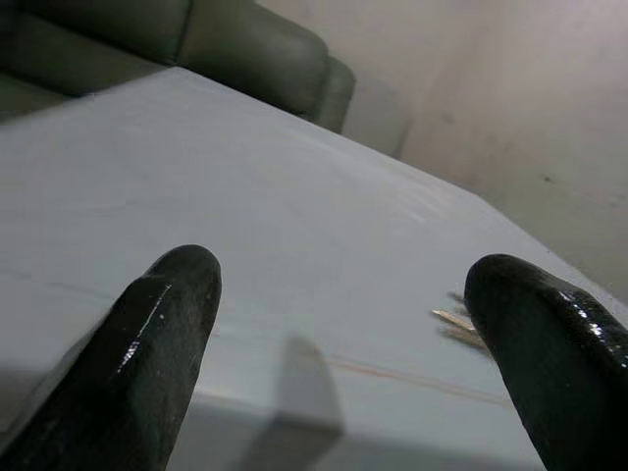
Along the viewing direction, how far away is point 55,207? In inches, please. 7.5
Along the viewing direction, how far away is point 591,329? In inches, please. 2.6
Along the viewing direction, how far away is point 43,309? In inches, please. 5.2
